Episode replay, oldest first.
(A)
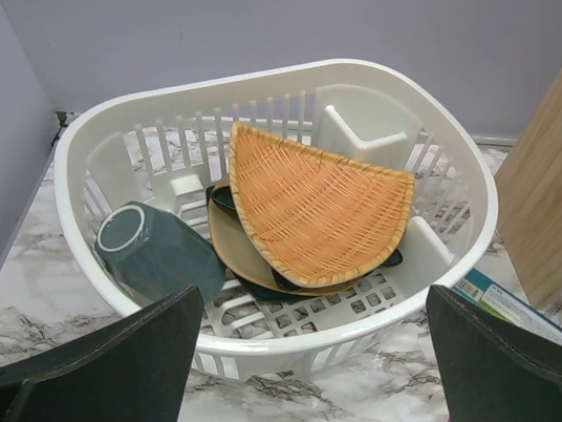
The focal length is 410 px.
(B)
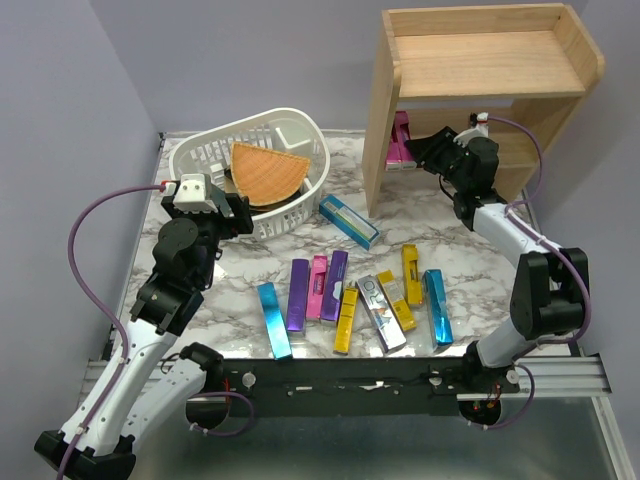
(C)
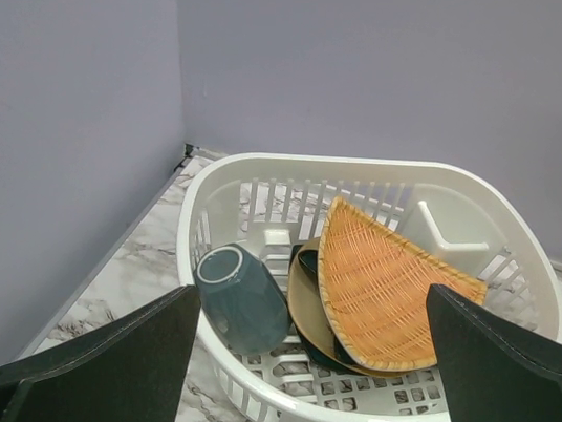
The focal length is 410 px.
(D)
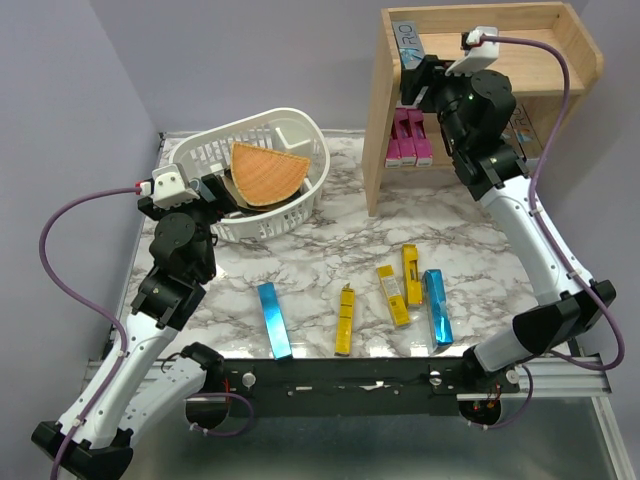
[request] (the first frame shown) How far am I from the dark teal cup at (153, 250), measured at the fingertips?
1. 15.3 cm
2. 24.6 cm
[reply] 2
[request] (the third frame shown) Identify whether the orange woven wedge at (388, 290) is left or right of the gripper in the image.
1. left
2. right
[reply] 2
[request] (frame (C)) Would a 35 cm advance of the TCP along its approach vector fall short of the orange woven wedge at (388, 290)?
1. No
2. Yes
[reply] 1
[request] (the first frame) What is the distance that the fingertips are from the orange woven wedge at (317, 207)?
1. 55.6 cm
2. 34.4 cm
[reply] 2
